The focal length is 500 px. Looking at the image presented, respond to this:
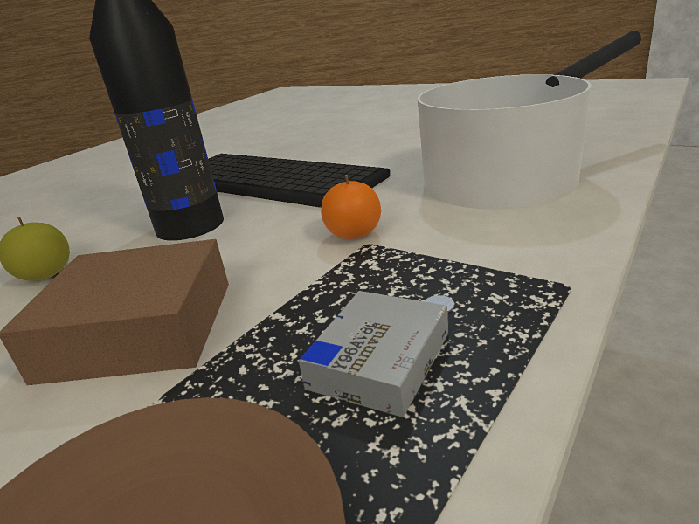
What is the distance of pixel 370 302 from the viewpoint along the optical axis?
1.257ft

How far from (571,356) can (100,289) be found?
366 millimetres

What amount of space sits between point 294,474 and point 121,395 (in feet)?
0.570

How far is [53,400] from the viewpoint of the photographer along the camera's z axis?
0.373m

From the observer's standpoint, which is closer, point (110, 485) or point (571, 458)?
point (110, 485)

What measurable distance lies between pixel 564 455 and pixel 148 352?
0.294 meters

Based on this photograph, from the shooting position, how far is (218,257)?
47.4 centimetres

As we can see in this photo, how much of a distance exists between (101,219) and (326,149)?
1.278 feet

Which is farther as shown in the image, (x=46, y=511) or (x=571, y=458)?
(x=571, y=458)

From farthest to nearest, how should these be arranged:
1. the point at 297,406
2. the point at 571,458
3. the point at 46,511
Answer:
the point at 571,458 → the point at 297,406 → the point at 46,511

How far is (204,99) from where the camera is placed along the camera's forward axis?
270.3cm

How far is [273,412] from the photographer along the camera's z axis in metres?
0.298

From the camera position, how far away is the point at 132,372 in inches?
15.23

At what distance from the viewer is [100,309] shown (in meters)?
0.379

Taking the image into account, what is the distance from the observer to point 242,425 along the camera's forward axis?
300 millimetres

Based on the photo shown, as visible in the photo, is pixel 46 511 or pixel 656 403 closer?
pixel 46 511

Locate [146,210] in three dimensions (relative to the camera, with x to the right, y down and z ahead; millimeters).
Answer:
(-296, -74, 725)

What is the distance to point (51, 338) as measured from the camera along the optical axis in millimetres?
371

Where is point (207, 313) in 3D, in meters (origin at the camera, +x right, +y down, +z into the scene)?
(-0.121, 0.044, 0.425)

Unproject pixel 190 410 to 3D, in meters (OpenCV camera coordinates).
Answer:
(-0.100, 0.093, 0.313)

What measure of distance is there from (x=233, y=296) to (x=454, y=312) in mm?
209

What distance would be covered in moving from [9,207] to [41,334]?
58.5cm

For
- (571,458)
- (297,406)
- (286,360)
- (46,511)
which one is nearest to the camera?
(46,511)
